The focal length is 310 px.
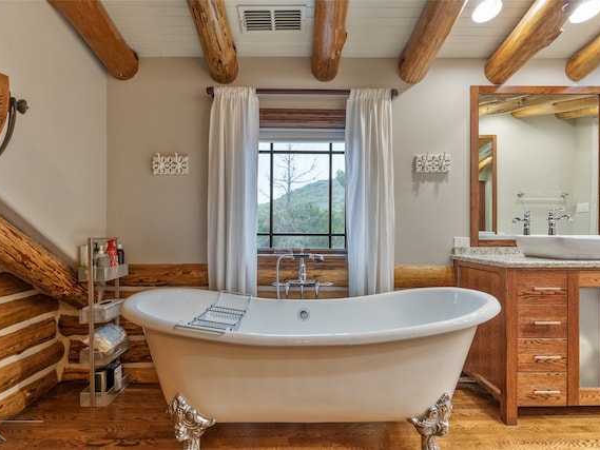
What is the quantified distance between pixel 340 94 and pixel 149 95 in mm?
1376

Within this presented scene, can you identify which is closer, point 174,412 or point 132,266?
point 174,412

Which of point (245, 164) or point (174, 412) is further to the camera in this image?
point (245, 164)

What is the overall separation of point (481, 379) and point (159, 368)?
6.06ft

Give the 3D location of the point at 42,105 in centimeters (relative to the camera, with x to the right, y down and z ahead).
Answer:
(-141, -65, 166)

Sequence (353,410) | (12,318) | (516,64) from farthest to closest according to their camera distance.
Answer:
1. (516,64)
2. (12,318)
3. (353,410)

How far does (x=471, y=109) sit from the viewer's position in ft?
7.47

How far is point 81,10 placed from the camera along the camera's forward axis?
5.55 ft

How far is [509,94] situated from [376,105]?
3.37 feet

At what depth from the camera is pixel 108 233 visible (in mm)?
2220

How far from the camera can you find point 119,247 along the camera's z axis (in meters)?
2.12

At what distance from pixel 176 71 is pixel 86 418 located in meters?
2.27

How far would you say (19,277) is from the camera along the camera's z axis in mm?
1743

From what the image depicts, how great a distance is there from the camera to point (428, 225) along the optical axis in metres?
2.28

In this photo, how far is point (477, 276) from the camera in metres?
2.00

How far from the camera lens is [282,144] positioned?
7.99 ft

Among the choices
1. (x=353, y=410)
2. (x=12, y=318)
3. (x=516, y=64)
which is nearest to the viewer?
(x=353, y=410)

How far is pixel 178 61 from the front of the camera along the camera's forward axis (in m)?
2.22

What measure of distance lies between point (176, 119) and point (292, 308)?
1569 millimetres

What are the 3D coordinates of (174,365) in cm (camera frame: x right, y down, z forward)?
(-55, 61, 134)

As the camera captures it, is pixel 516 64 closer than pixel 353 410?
No

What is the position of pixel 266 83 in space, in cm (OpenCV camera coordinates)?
(-25, -102, 223)

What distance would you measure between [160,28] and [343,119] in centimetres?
135
